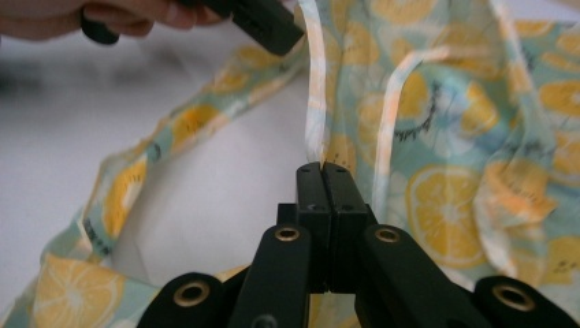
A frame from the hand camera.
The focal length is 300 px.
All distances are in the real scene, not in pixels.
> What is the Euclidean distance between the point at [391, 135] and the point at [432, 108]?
3.7 cm
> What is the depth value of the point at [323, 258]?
7.8 cm
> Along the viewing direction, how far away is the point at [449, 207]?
16.7 cm
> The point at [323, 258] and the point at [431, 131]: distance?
14.3 cm
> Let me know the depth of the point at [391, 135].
18.2 cm
